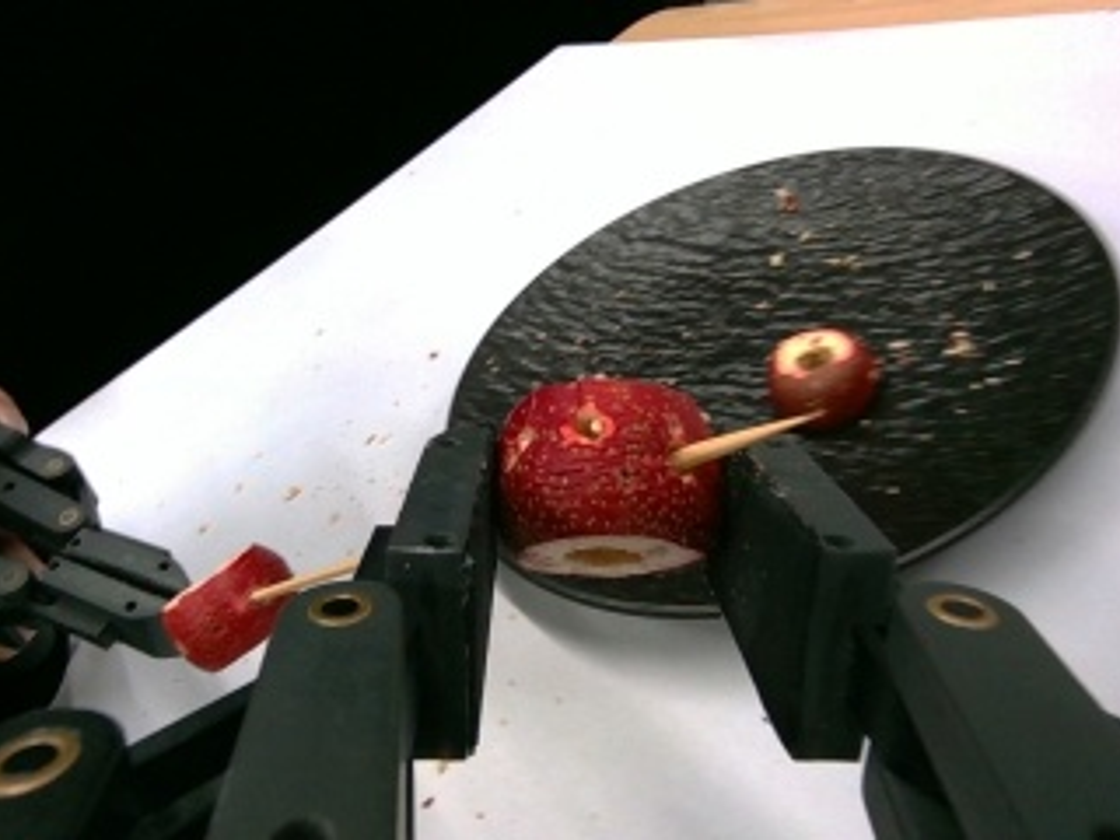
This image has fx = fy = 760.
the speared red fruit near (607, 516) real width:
2.6 centimeters
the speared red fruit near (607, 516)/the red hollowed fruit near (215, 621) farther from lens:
the red hollowed fruit
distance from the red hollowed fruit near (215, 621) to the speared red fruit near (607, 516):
12.1 centimeters
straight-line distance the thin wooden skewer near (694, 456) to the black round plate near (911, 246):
20.4 centimeters
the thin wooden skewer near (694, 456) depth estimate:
8.8 centimeters
